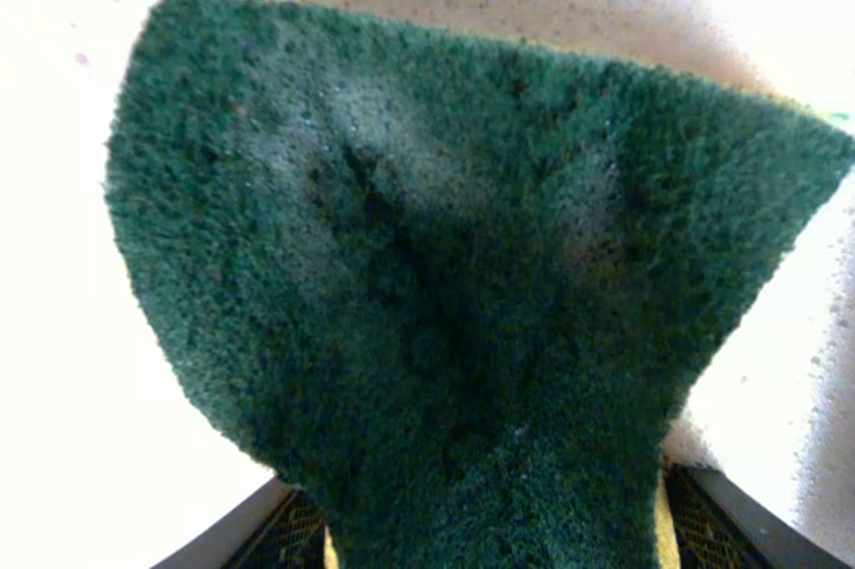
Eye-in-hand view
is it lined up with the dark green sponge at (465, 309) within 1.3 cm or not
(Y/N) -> N
